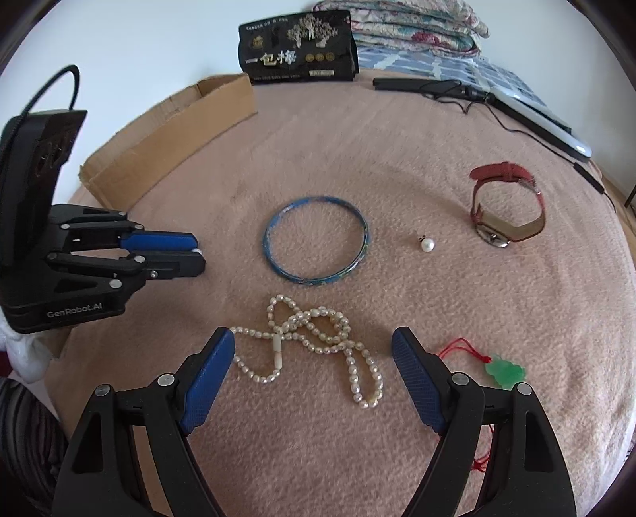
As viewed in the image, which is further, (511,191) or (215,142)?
(215,142)

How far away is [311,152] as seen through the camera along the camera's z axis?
21.5cm

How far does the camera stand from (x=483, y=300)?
11.8cm

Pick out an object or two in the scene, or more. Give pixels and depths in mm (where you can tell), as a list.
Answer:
- green pendant [506, 371]: 92 mm
- red watch [507, 207]: 152 mm
- pink blanket [398, 139]: 214 mm
- pearl necklace [314, 342]
- blue bangle [316, 243]

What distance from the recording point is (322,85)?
13.60 inches

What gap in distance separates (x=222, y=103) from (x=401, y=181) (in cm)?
23.9

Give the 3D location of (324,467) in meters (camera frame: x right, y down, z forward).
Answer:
(0.005, 0.097, 0.086)

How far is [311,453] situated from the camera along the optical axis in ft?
0.299

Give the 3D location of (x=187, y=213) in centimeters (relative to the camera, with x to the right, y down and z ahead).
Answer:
(-11.1, -4.5, 19.3)

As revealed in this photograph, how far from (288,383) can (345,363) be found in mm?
31

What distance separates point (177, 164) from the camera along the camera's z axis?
24.7 centimetres

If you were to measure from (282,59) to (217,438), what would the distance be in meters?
0.538

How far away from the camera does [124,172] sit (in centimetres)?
18.9

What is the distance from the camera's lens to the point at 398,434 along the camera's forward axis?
0.091 metres

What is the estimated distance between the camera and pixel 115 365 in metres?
0.124

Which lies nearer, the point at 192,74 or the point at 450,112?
the point at 450,112

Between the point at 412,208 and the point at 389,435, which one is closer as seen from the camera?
the point at 389,435

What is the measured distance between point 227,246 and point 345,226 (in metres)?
0.082
